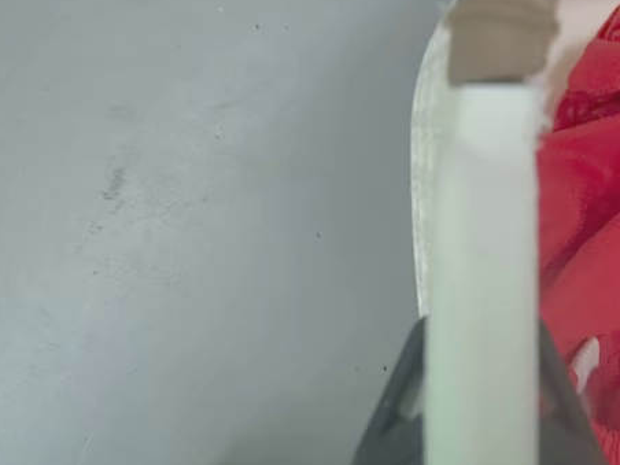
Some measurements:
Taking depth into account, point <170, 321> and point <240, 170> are 3.8 inches apart.
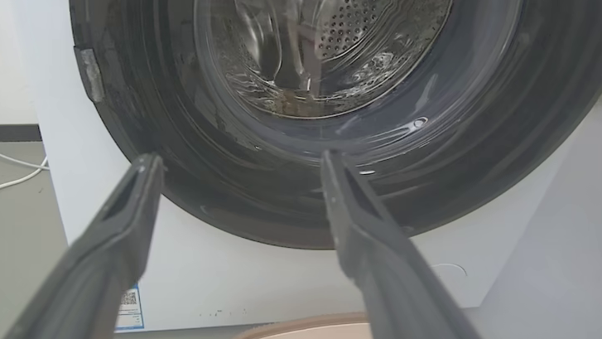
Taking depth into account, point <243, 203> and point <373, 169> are 5.9 inches apart.
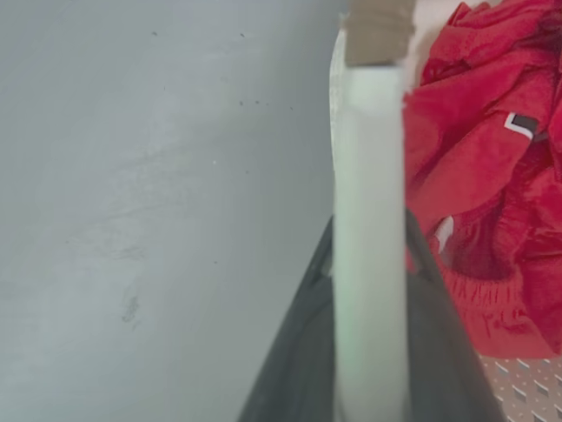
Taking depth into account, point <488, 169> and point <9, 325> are 11.7 inches apart.
